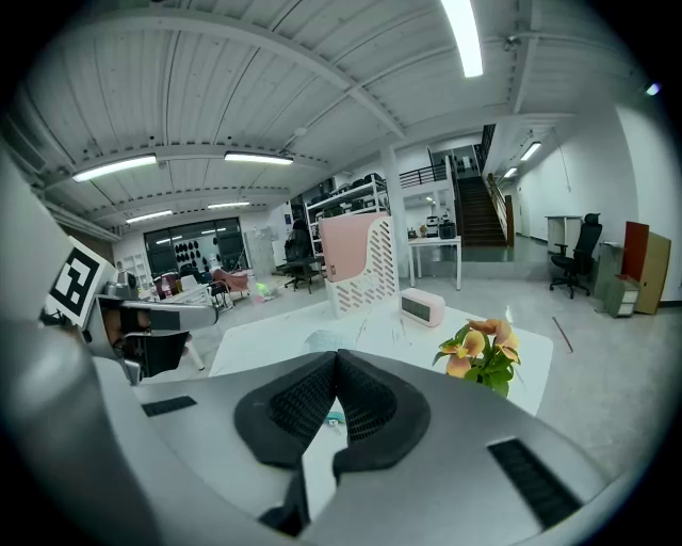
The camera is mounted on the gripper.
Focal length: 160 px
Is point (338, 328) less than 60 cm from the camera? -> Yes.
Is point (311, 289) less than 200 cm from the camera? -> No.
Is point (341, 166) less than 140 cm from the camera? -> No.
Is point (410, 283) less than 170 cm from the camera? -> No.
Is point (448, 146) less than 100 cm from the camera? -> No.
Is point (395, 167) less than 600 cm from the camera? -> Yes.
